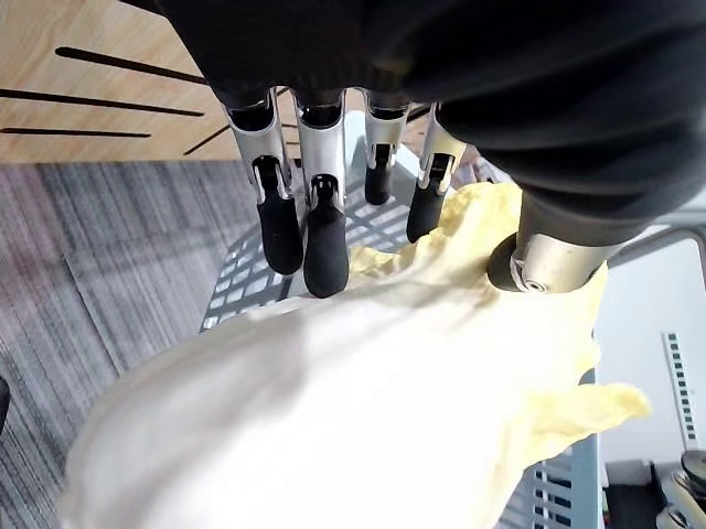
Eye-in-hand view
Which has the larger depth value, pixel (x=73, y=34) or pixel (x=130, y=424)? pixel (x=73, y=34)
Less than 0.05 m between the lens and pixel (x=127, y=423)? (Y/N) N
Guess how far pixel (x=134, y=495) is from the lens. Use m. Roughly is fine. 0.11 m
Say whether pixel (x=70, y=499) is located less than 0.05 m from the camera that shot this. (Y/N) N
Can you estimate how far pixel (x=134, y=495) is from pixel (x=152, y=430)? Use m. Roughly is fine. 0.02 m
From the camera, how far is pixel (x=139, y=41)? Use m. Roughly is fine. 0.31 m
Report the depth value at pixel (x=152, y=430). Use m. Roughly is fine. 0.12 m
